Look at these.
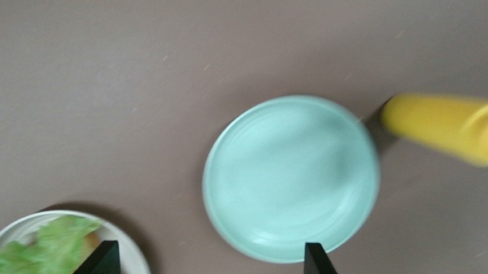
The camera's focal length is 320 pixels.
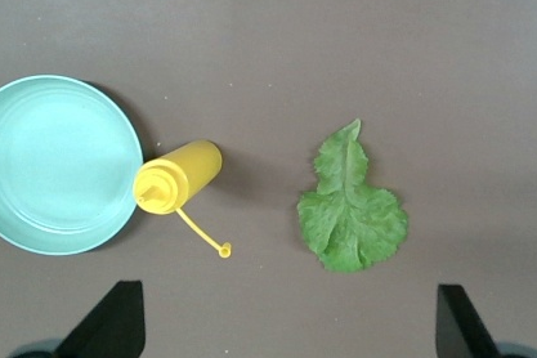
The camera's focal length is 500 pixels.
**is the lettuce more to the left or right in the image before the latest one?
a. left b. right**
a.

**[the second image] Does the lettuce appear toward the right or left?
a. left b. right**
b.

